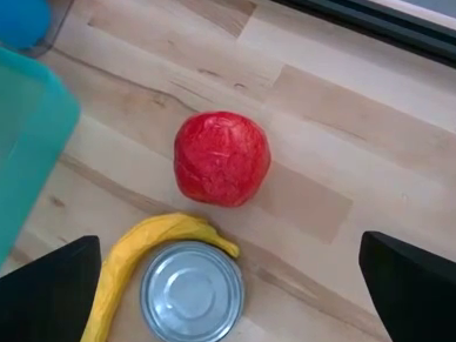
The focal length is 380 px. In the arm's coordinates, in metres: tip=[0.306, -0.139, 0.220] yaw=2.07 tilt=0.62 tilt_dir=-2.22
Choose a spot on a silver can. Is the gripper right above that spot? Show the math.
Silver can: pixel (190, 295)
Spot straight below the gripper: (290, 266)
Error right in the picture ~ -0.077 m
Error up in the picture ~ -0.023 m
Picture right, in the arm's axes = (cos(yaw), sin(yaw)) = (cos(2.07), sin(2.07)) = (-0.479, 0.878)
Picture up, in the arm's axes = (-sin(yaw), cos(yaw)) = (-0.878, -0.479)
Move = error right * picture right + error up * picture up = -0.077 * (-0.479, 0.878) + (-0.023) * (-0.878, -0.479) = (0.057, -0.057) m
Target = tip + move = (0.306, -0.139) + (0.057, -0.057) = (0.363, -0.196) m
Distance to move = sqrt(0.057**2 + (-0.057)**2) = 0.081 m
Lined up (within 0.02 m)? 0.081 >= 0.02, so no
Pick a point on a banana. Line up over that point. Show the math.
Banana: pixel (115, 289)
Spot straight below the gripper: (290, 266)
Error right in the picture ~ -0.144 m
Error up in the picture ~ -0.019 m
Picture right, in the arm's axes = (cos(yaw), sin(yaw)) = (cos(2.07), sin(2.07)) = (-0.479, 0.878)
Picture up, in the arm's axes = (-sin(yaw), cos(yaw)) = (-0.878, -0.479)
Move = error right * picture right + error up * picture up = -0.144 * (-0.479, 0.878) + (-0.019) * (-0.878, -0.479) = (0.086, -0.117) m
Target = tip + move = (0.306, -0.139) + (0.086, -0.117) = (0.392, -0.256) m
Distance to move = sqrt(0.086**2 + (-0.117)**2) = 0.145 m
Already lined up (within 0.02 m)? 0.145 >= 0.02, so no
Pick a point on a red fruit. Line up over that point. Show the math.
Red fruit: pixel (223, 158)
Spot straight below the gripper: (290, 266)
Error right in the picture ~ -0.039 m
Error up in the picture ~ 0.077 m
Picture right, in the arm's axes = (cos(yaw), sin(yaw)) = (cos(2.07), sin(2.07)) = (-0.479, 0.878)
Picture up, in the arm's axes = (-sin(yaw), cos(yaw)) = (-0.878, -0.479)
Move = error right * picture right + error up * picture up = -0.039 * (-0.479, 0.878) + 0.077 * (-0.878, -0.479) = (-0.049, -0.071) m
Target = tip + move = (0.306, -0.139) + (-0.049, -0.071) = (0.257, -0.210) m
Distance to move = sqrt((-0.049)**2 + (-0.071)**2) = 0.086 m
Already lined up (within 0.02 m)? 0.086 >= 0.02, so no
